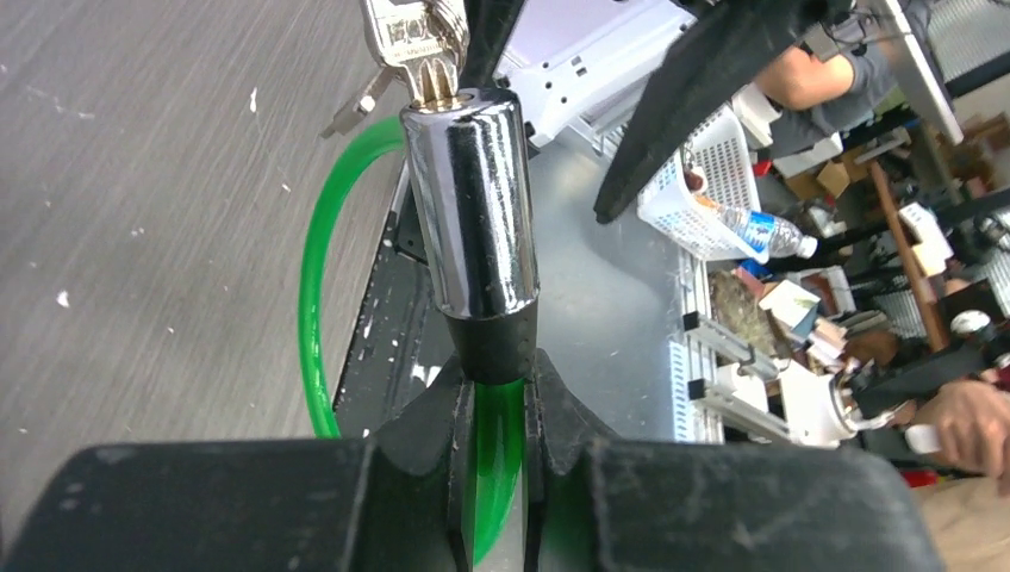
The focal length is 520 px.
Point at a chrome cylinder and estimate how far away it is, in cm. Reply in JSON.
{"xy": [465, 130], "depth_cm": 8.3}
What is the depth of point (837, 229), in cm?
300.5
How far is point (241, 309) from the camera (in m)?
0.399
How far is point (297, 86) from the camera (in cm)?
50.5
